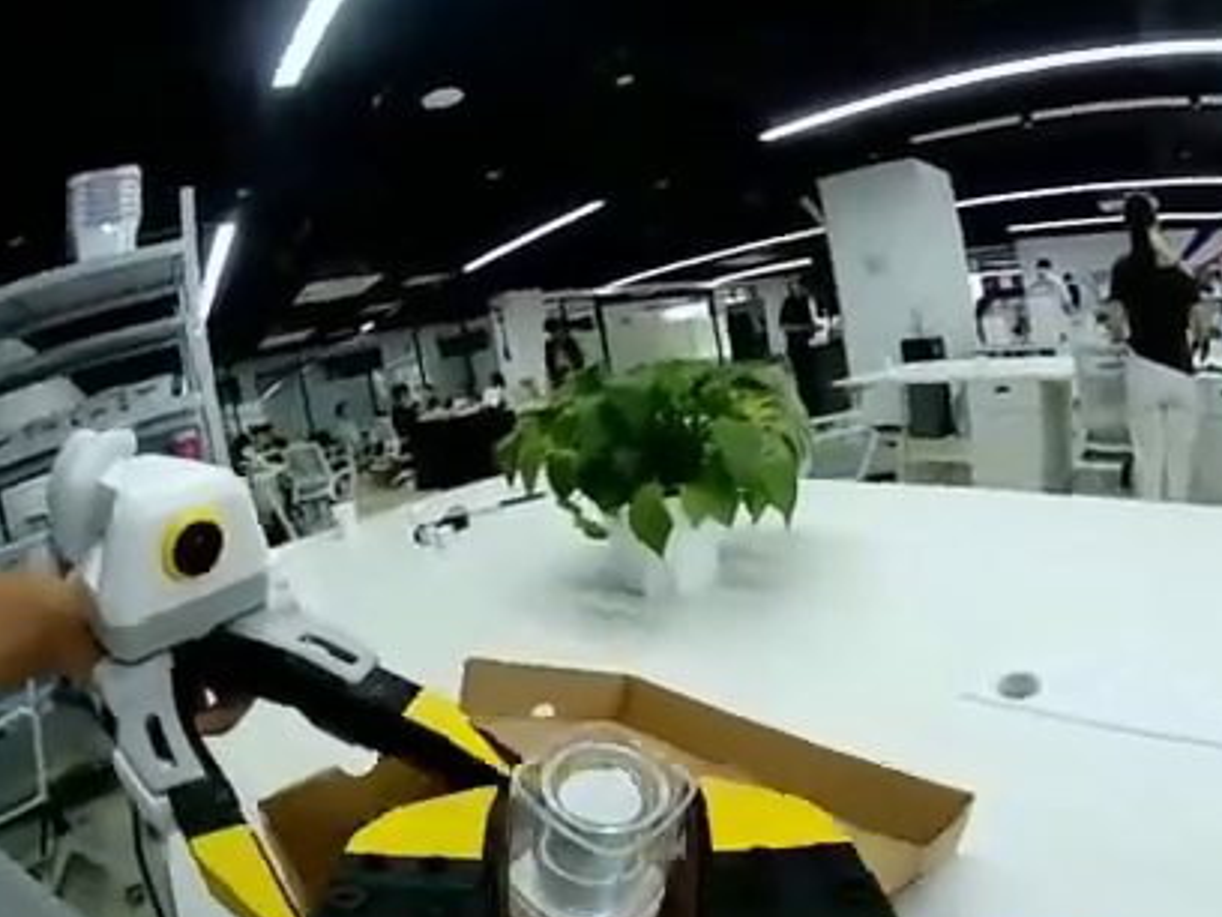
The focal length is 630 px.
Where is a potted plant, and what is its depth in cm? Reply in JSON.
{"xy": [657, 451], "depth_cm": 69.5}
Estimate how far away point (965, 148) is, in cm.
418.0
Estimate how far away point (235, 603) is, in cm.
22.0
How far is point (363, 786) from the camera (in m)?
0.358
